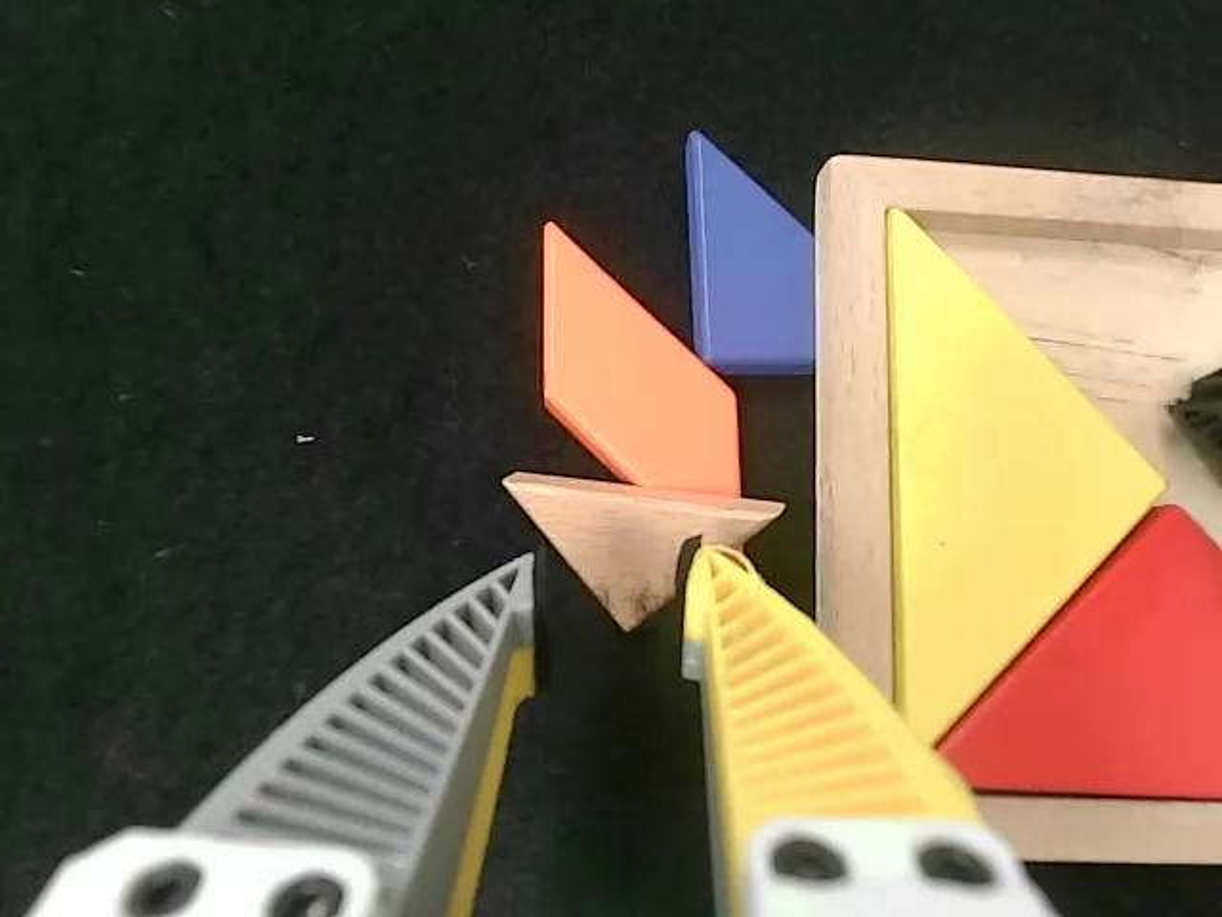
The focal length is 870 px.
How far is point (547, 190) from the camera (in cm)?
17.3
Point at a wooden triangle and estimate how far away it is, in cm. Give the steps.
Position in the image: (640, 524)
Opposite edges: (627, 631), (644, 487)
Span in the image = √((644 - 627)² + (631 - 487)²) = 145 px
Physical span ≈ 2.5 cm
Depth = focal length × physical span / span in the image = 870 × 2.5 / 145 = 15.0 cm
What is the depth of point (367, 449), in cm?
15.9
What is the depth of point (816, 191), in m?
0.171
